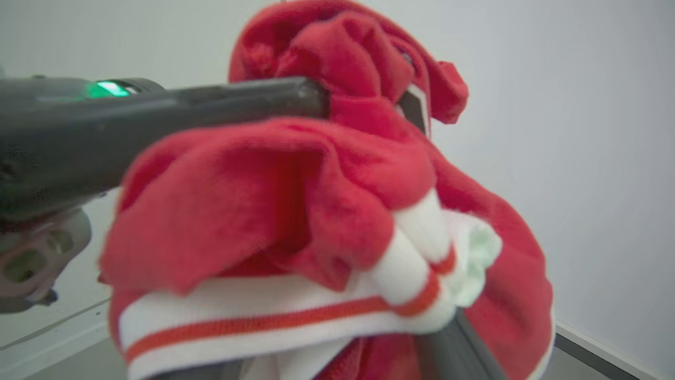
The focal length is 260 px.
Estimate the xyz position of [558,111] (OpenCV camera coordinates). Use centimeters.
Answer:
(39.5, -17.6, 44.4)

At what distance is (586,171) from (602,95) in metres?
0.129

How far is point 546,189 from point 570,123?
0.431 ft

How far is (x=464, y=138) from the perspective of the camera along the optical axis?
593 millimetres

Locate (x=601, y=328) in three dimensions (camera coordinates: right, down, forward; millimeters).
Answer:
(520, 232, 476)

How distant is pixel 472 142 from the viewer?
0.585m

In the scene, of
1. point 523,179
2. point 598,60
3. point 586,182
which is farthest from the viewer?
point 523,179

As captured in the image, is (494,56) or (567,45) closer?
(567,45)

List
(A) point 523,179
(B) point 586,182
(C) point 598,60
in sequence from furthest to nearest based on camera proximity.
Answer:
1. (A) point 523,179
2. (B) point 586,182
3. (C) point 598,60

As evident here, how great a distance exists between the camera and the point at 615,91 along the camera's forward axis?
1.226ft

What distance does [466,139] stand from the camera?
0.593 m

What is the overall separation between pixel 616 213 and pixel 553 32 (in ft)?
1.081

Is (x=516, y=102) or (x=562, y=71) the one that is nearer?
(x=562, y=71)

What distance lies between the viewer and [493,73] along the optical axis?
50.3 centimetres

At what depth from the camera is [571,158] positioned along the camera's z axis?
0.456 meters

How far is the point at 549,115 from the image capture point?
1.501 ft

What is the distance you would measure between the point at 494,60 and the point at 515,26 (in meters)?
0.063

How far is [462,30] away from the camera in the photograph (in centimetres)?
51.2

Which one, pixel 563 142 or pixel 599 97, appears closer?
pixel 599 97

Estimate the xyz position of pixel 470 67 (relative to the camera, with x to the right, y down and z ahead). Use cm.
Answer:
(27.9, -29.7, 53.1)

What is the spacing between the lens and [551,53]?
0.420 meters

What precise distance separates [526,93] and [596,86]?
104 mm

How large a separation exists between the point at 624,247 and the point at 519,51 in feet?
1.324
